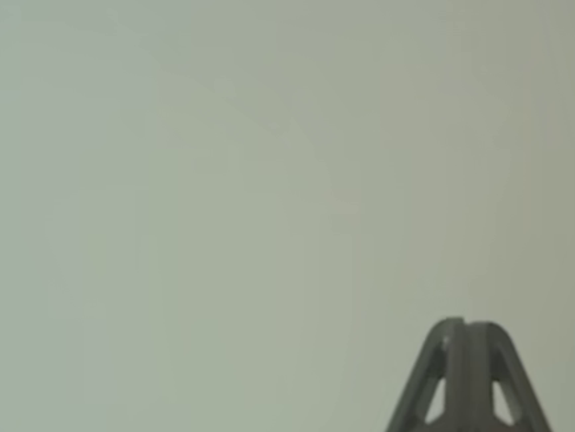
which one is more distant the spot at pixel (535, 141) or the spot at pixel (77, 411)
Probably the spot at pixel (77, 411).
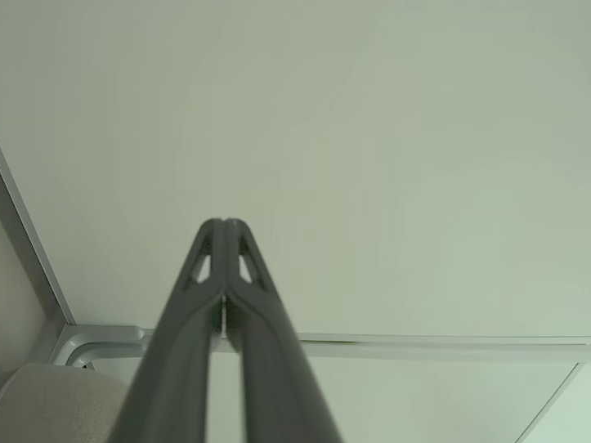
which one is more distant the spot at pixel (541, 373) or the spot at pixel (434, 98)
Probably the spot at pixel (541, 373).
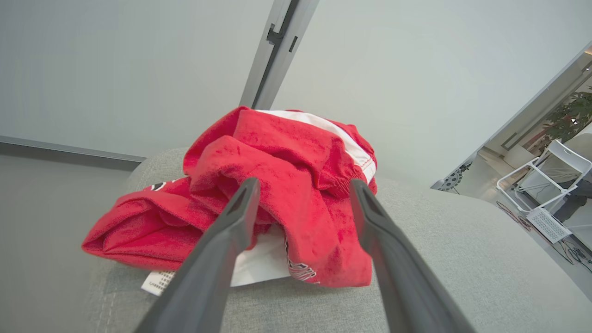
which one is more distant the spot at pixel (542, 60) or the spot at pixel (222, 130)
Probably the spot at pixel (542, 60).
